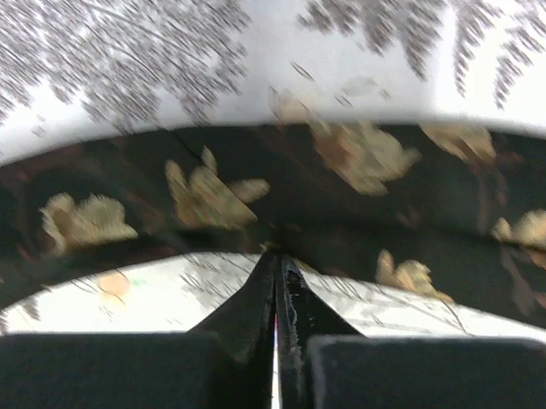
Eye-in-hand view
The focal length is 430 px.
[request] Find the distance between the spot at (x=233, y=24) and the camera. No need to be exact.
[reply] Roughly 5 inches.
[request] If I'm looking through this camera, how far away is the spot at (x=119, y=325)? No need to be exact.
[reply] Roughly 7 inches.
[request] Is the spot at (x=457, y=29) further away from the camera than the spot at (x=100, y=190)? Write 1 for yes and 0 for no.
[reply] 0
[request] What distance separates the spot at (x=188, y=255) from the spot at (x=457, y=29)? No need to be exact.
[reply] Roughly 5 inches.
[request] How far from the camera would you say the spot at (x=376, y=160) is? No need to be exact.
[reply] Roughly 5 inches.
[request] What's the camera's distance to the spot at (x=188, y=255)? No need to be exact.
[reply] Roughly 6 inches.
